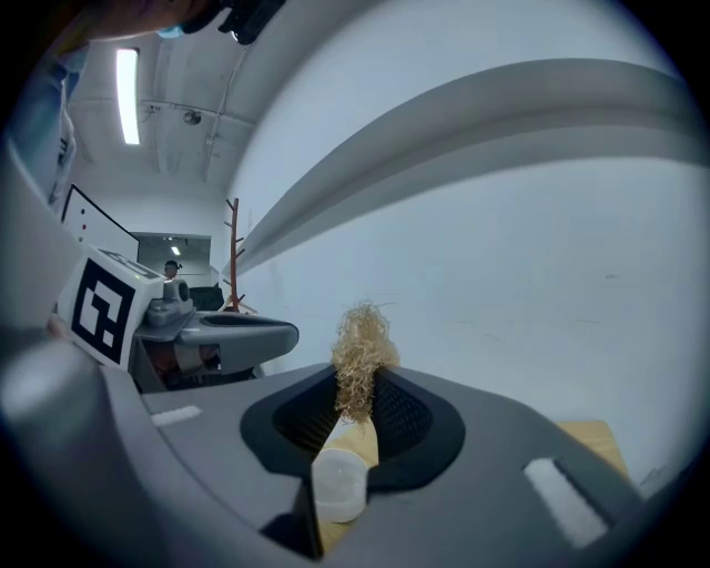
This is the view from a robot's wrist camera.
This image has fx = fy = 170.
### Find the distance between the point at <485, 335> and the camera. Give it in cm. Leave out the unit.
30.6

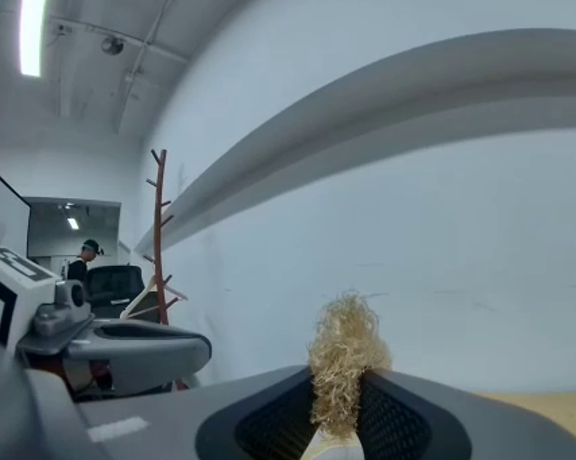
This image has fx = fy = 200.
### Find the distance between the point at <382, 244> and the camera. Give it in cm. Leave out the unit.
44.2

